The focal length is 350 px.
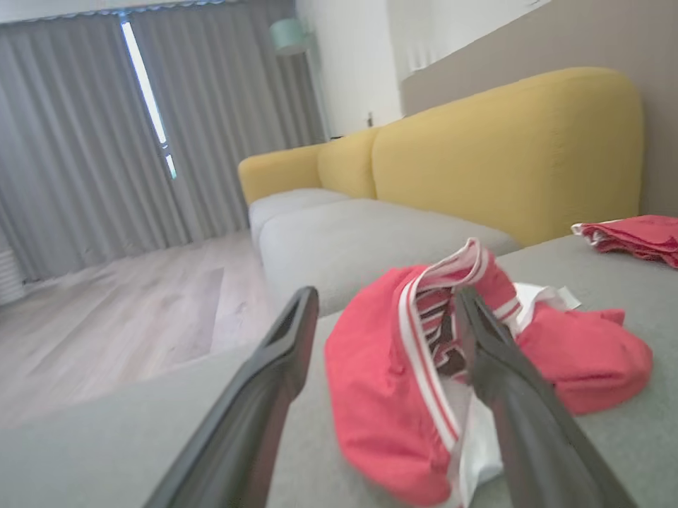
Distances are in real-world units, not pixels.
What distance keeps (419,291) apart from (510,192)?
2.288 feet

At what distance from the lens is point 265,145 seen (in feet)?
11.920

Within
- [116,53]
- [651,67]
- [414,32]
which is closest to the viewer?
[651,67]

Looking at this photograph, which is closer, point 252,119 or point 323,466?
point 323,466

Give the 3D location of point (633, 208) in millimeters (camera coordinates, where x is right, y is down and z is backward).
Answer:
(721, -115, -754)

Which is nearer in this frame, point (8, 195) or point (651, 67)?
point (651, 67)

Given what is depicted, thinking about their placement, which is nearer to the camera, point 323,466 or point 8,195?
point 323,466

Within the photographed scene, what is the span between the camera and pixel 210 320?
156.1 centimetres

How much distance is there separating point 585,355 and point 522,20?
119.8 centimetres

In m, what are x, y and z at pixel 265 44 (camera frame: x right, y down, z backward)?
(-0.696, -2.013, -3.460)

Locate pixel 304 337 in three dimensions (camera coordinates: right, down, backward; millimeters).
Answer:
(-8, 21, -87)

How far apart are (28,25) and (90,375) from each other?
10.790 ft

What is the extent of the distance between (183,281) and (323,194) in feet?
3.361

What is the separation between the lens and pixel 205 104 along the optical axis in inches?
135.50

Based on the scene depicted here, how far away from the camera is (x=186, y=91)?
3.381m

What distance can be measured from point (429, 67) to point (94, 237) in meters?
3.312

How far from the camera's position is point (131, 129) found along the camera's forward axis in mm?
3340

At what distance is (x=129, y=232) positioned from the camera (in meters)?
3.492

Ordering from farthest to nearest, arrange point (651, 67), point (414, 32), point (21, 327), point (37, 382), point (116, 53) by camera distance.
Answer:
point (116, 53), point (21, 327), point (414, 32), point (37, 382), point (651, 67)

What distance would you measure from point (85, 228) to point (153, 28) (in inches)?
73.98

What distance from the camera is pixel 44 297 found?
2.692 m

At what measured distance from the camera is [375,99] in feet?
7.311

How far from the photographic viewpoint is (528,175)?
743 mm
